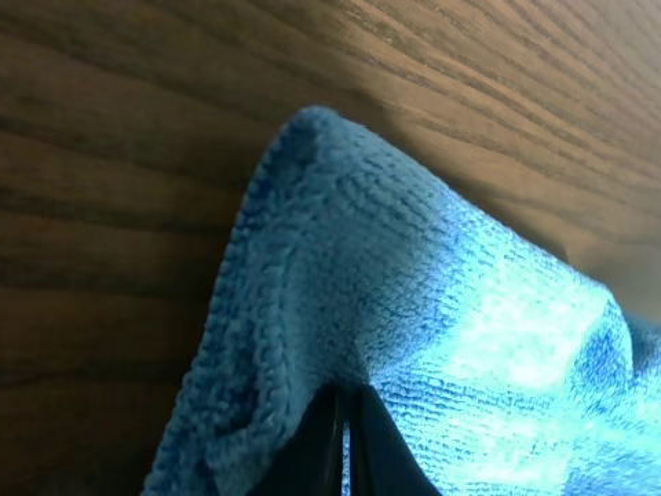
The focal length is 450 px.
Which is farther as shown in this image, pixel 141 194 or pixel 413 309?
pixel 413 309

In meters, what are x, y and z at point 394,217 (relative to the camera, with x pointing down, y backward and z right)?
(-0.006, -0.090, 0.013)

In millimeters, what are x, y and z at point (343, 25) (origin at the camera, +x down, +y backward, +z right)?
(-45, -91, 3)

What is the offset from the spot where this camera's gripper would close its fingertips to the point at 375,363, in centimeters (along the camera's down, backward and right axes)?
(-0.9, -0.3, 0.8)

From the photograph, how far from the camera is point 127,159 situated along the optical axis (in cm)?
7.0

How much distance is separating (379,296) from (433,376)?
3.4 centimetres

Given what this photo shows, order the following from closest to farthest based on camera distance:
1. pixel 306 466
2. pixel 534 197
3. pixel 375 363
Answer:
pixel 306 466 < pixel 375 363 < pixel 534 197

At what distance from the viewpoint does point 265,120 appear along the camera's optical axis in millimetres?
83

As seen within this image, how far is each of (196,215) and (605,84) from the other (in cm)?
16.6

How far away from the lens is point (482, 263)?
0.358 feet

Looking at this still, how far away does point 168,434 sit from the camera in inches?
3.01

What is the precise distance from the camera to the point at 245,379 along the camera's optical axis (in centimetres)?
7.5

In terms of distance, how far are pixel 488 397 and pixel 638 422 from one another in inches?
2.87

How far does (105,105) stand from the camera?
6.7cm

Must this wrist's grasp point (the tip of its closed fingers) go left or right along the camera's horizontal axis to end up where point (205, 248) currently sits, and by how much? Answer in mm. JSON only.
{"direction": "left", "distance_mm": 23}

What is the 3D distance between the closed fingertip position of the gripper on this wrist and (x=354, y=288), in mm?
26

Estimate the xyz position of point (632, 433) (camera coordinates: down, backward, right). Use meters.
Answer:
(0.068, -0.159, 0.111)

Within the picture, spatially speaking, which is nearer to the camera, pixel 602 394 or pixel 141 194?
pixel 141 194

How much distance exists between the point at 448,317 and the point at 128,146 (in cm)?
7.8

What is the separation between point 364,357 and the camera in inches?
3.76

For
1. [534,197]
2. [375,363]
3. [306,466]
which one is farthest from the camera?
[534,197]

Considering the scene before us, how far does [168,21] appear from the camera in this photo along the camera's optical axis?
0.07 meters

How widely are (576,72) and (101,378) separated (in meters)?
0.17

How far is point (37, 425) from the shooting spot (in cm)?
6.7

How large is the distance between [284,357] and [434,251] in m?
0.04

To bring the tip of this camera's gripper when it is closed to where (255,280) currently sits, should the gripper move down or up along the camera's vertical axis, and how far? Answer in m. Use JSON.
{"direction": "up", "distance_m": 0.028}
